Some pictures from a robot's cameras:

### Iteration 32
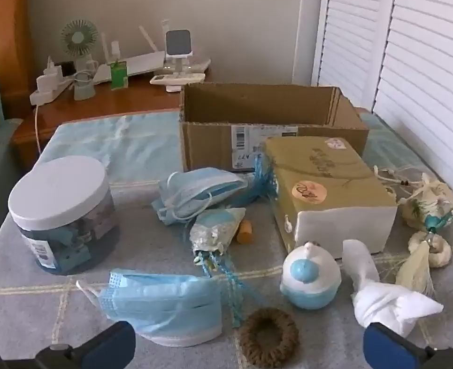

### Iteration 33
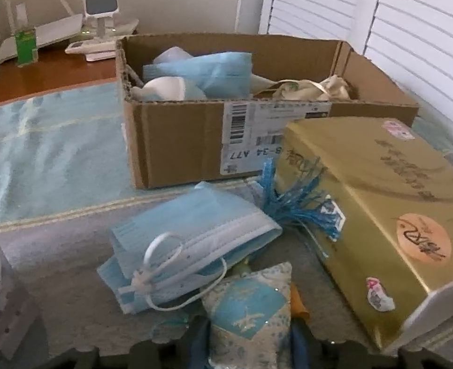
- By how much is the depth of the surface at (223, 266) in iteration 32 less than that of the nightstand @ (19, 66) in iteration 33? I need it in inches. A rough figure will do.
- 12 in
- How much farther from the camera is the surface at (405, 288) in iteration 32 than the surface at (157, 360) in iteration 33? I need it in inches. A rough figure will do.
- 7 in
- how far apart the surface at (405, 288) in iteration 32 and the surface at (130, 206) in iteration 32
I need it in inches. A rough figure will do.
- About 11 in
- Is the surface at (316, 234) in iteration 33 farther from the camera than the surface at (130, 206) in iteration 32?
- No
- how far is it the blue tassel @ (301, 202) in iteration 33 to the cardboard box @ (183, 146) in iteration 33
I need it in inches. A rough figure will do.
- About 3 in
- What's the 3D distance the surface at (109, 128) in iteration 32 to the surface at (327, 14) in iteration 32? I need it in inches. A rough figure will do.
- About 29 in
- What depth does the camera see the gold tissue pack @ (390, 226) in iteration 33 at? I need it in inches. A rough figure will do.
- About 6 in
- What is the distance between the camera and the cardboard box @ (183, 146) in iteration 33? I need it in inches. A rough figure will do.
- About 9 in
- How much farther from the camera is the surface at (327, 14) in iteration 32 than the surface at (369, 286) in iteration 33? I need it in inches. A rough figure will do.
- 31 in
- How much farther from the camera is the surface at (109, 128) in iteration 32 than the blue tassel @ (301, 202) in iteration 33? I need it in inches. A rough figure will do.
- 13 in
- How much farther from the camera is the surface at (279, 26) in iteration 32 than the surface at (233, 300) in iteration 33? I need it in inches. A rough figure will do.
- 35 in
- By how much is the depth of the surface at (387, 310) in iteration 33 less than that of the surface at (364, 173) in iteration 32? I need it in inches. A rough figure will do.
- 7 in
